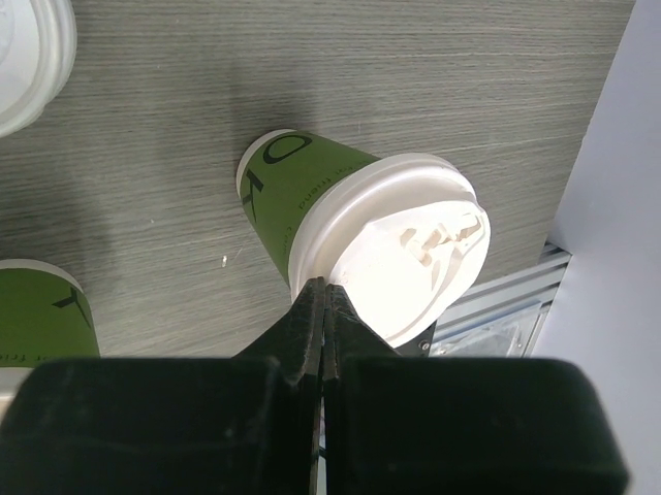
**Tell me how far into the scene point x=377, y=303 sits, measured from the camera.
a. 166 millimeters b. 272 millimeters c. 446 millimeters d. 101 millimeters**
a.

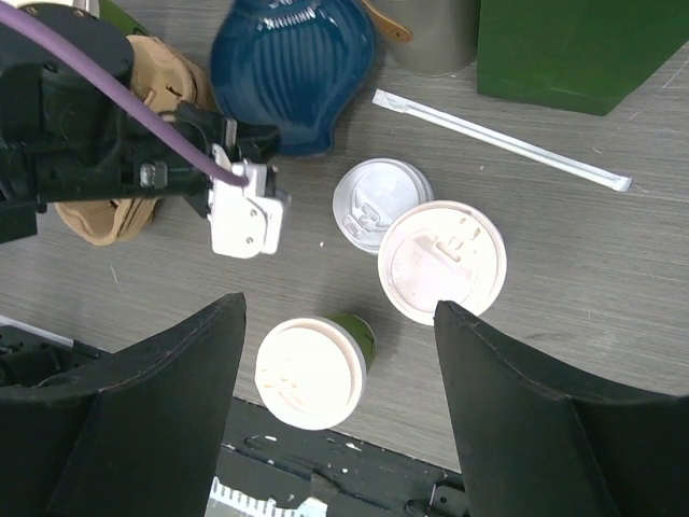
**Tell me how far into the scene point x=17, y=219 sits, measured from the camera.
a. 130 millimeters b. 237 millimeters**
b.

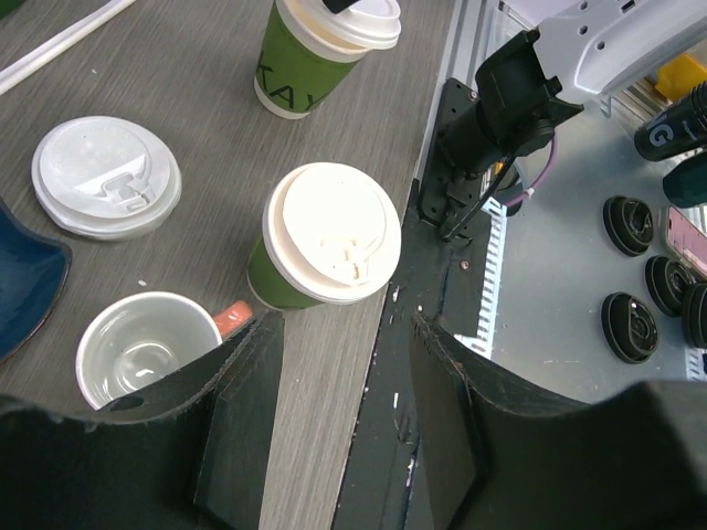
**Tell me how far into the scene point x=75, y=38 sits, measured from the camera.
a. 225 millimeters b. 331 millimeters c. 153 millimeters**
b.

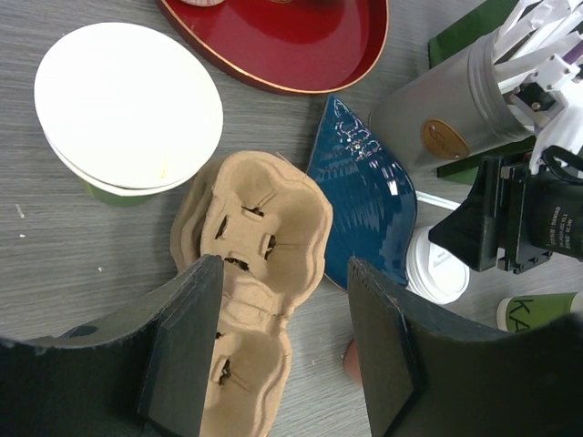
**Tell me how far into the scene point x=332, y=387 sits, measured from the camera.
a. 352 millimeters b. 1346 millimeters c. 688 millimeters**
a.

